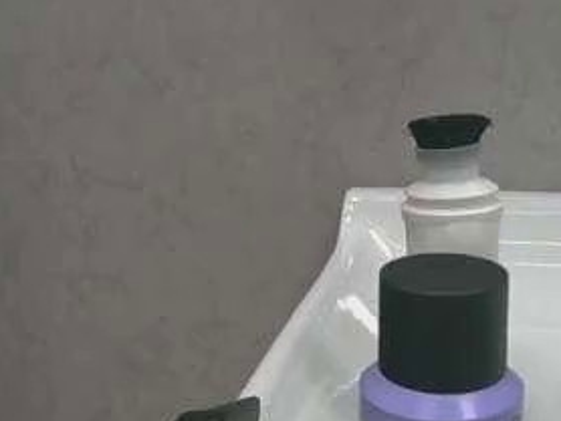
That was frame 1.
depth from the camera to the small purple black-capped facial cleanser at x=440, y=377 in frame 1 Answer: 8 in
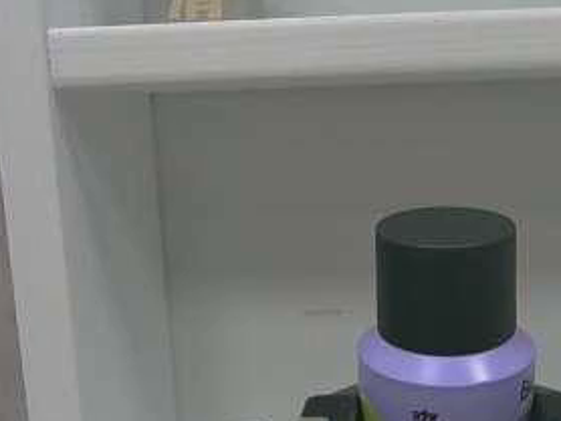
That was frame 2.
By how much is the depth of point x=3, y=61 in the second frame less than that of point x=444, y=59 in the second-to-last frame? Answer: 11 in
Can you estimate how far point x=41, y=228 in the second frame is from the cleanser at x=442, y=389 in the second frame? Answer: 5 in
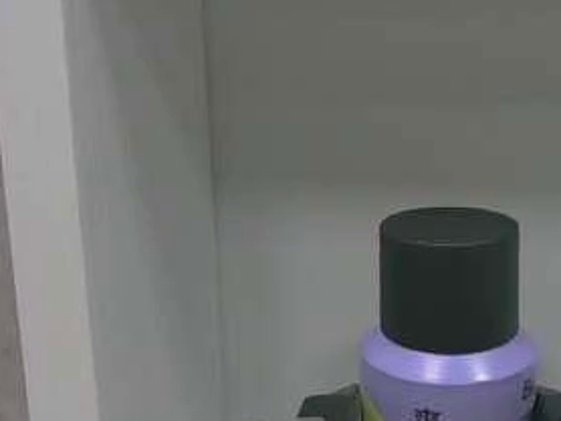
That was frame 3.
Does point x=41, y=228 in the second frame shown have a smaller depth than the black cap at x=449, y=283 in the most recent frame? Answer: no
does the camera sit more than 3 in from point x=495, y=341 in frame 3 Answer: yes
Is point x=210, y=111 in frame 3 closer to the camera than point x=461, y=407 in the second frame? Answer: no
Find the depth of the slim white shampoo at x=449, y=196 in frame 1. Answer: 11 in
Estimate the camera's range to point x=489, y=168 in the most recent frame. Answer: 10 in
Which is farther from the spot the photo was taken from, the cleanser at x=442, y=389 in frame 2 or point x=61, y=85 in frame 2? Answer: point x=61, y=85 in frame 2
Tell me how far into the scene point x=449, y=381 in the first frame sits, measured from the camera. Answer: 8 in
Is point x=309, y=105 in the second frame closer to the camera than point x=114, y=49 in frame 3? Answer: no
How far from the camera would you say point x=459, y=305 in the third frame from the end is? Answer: 8 in
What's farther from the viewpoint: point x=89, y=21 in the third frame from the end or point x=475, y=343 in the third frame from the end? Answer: point x=89, y=21 in the third frame from the end
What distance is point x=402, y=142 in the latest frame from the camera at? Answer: 10 in
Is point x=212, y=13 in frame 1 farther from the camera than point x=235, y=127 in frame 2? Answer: yes
